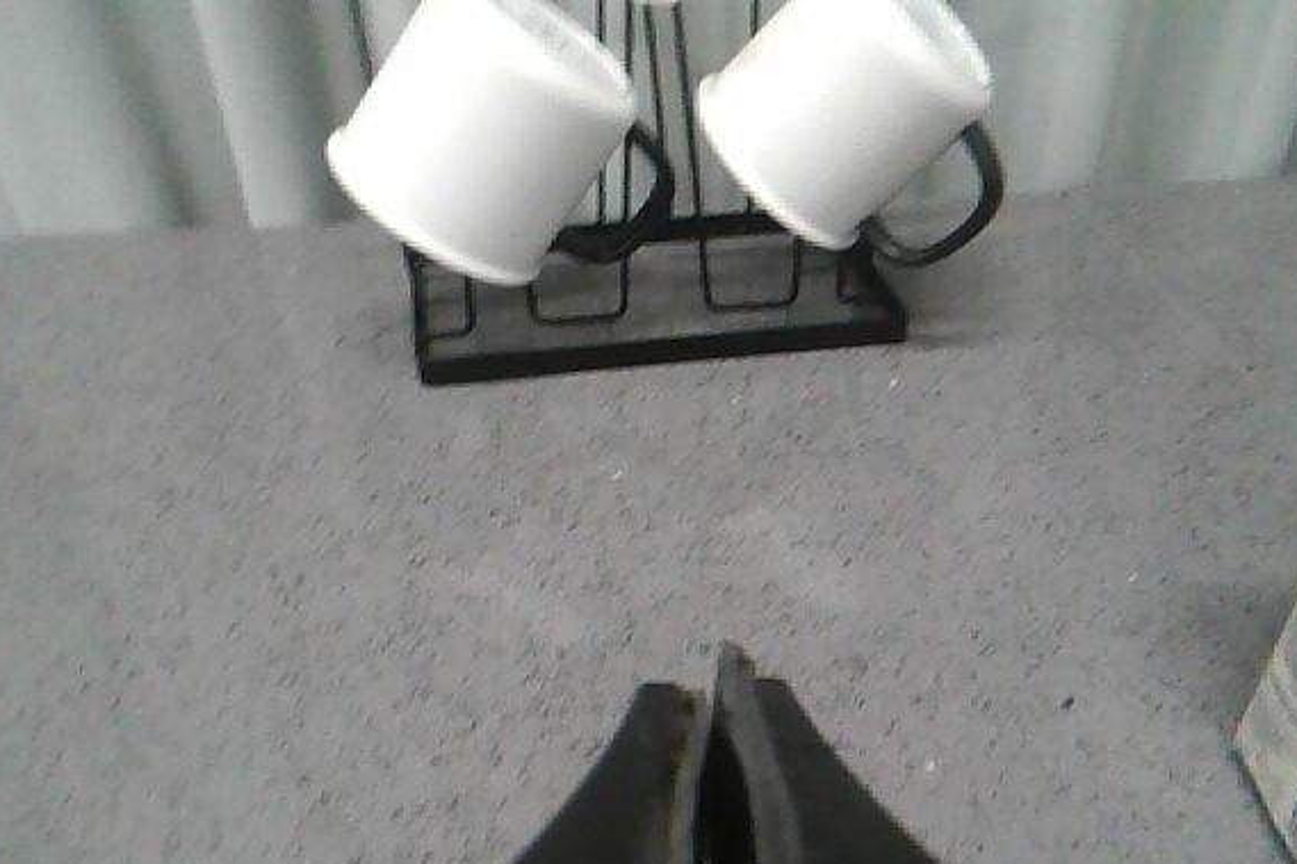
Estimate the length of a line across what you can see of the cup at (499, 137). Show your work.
True span ≈ 12.1 cm
Edges: (385, 62), (648, 236)
Span in pixels = √((648 - 385)² + (236 - 62)²) = 315 px
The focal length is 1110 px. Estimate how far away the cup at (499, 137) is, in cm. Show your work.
Distance from the camera = focal length × true span / span in pixels = 1110 × 12.1 / 315 = 42.6 cm
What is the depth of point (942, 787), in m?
0.32
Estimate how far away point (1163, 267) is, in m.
0.58
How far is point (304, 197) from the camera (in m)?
0.61
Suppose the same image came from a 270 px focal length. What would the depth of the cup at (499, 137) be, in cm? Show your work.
Distance from the camera = focal length × true span / span in pixels = 270 × 12.1 / 315 = 10.4 cm
